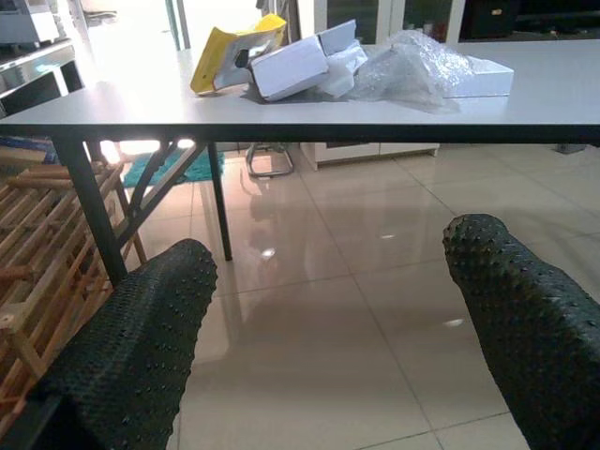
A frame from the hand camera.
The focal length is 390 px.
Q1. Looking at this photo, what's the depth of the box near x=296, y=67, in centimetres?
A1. 49.2 centimetres

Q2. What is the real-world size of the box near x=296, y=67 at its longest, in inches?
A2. 3.7 inches

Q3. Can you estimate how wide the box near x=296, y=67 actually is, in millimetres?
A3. 58 millimetres

